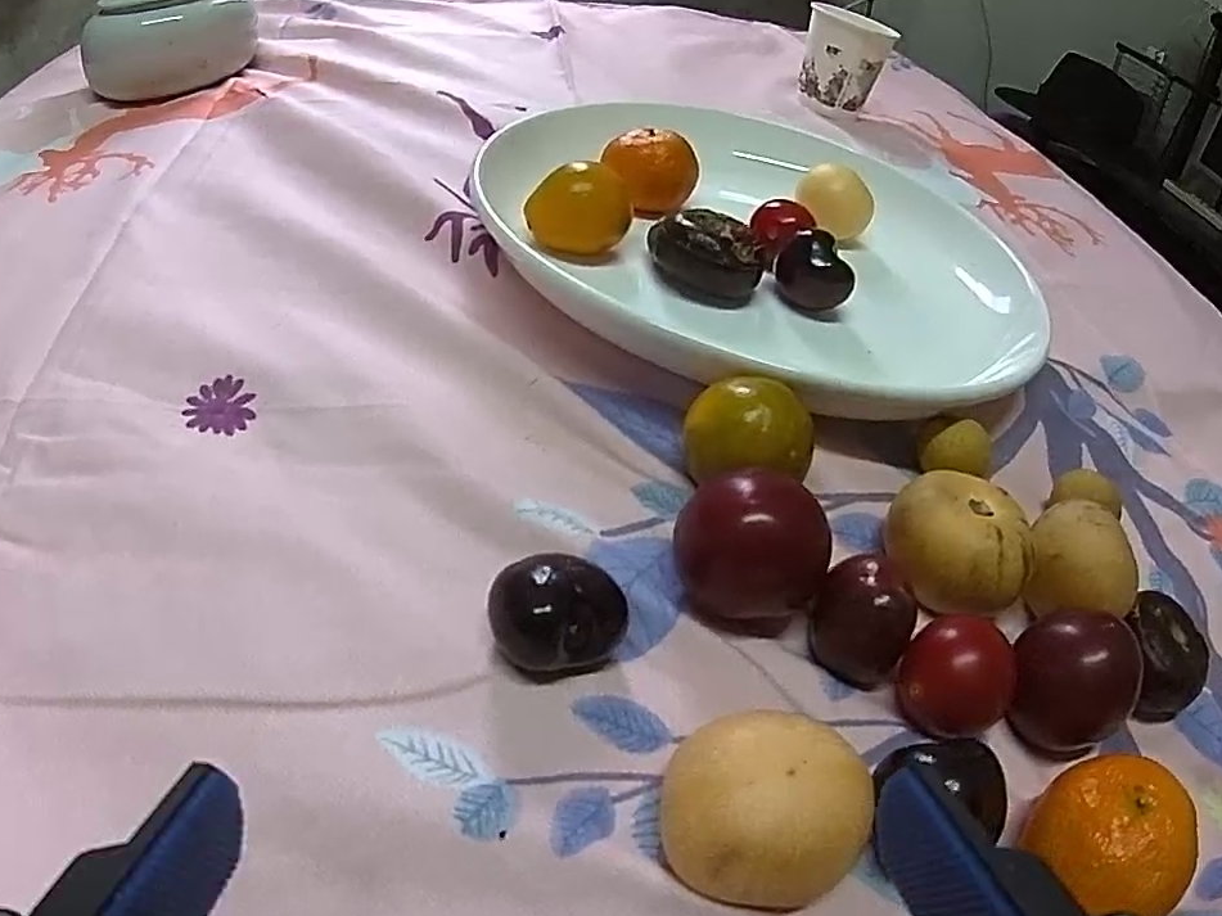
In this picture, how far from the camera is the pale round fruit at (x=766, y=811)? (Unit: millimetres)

About 143 millimetres.

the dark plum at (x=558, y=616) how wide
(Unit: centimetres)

The dark plum at (x=558, y=616): about 3.3 centimetres.

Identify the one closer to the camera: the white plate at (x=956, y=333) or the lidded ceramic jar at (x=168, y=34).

The white plate is nearer the lens.

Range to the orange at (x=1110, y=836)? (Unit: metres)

Roughly 0.132 metres from the viewpoint.

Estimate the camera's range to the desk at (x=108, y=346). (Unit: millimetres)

Depth: 253 millimetres.

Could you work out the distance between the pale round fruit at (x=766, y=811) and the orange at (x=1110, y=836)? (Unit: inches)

3.2 inches

